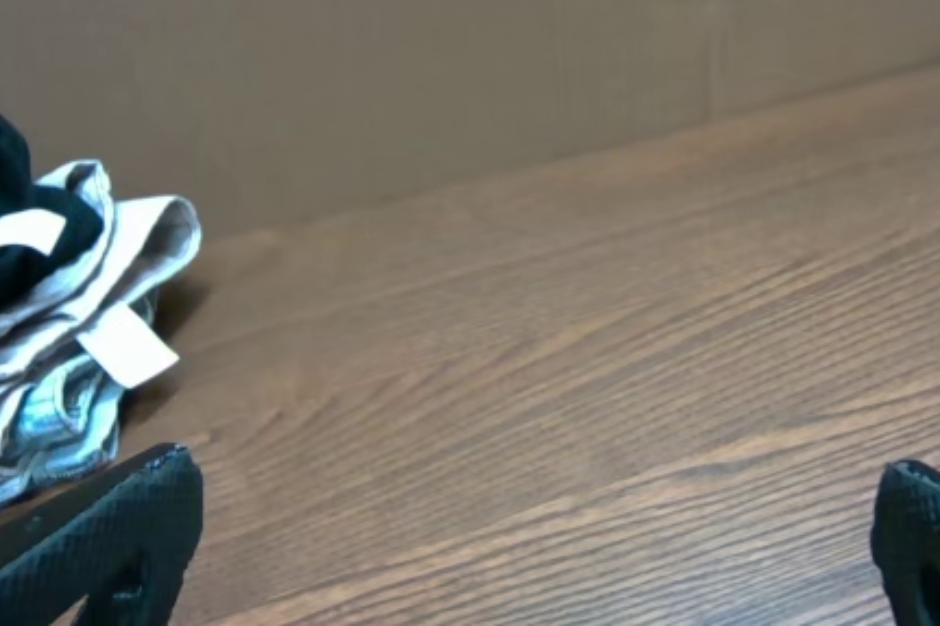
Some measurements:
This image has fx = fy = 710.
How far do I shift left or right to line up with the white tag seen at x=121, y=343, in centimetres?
23.7 to the left
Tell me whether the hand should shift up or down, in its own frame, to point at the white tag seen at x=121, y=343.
down
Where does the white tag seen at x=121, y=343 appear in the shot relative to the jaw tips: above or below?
Above
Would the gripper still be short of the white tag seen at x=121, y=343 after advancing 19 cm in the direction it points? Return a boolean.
True
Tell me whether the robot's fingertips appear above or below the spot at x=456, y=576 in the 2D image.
Above
